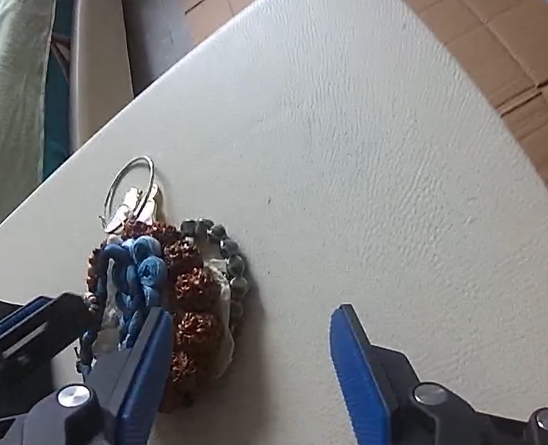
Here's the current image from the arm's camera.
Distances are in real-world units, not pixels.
The distance of the point at <363, 109> from the point at <64, 124> is about 60 centimeters.
The z-distance from the camera to the point at <418, 311> is 15 centimeters.
Taking the point at <283, 1> as the reference, the point at <82, 75> is farther away by 50 centimeters.
From the lens, the point at <363, 109> is about 18 centimeters away.
Between the point at <444, 174> and the point at <516, 429>, the more distant from the lens is the point at <444, 174>.
In camera coordinates, the point at <64, 124> has a depth of 63 centimeters.
